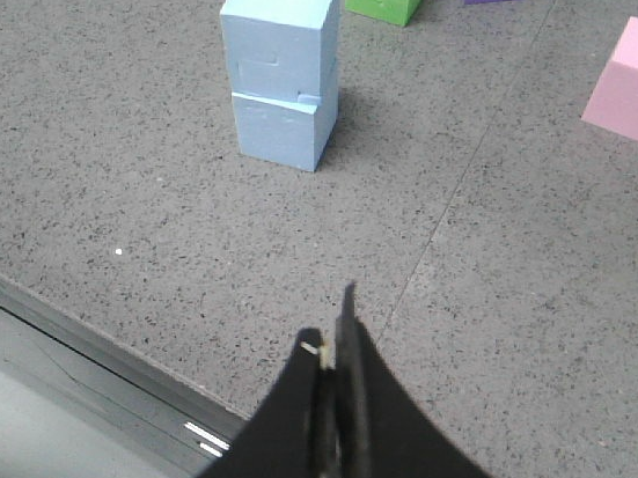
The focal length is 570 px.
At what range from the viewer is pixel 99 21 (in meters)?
0.51

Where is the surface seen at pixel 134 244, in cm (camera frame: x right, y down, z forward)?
(-12.2, 0.4, 38.2)

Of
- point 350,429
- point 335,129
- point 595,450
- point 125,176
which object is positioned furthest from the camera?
point 335,129

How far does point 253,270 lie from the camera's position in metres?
0.37

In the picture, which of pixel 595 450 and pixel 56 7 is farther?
pixel 56 7

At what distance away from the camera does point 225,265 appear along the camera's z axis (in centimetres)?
37.4

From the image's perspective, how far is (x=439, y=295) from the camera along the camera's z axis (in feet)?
1.19

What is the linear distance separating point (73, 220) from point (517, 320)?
298 mm

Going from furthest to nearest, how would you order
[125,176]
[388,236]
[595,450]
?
[125,176], [388,236], [595,450]

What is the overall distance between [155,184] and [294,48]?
0.15 metres

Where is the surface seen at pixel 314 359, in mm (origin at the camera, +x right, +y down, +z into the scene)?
(-1, 20, 98)

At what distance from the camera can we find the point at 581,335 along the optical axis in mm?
350

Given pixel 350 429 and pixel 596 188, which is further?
pixel 596 188

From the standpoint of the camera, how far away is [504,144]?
1.421ft

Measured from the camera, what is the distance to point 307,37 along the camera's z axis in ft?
1.07

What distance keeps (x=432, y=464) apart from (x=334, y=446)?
3.5 centimetres

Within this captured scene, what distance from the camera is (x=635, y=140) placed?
435 millimetres

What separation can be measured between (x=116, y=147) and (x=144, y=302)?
13.5 centimetres

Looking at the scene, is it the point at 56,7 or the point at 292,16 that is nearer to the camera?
the point at 292,16

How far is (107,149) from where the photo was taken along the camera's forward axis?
0.43 meters

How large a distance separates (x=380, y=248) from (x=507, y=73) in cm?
21.0

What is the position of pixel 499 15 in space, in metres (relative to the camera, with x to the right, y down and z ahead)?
(0.166, -0.206, 0.518)

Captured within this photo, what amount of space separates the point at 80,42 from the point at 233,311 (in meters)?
0.30
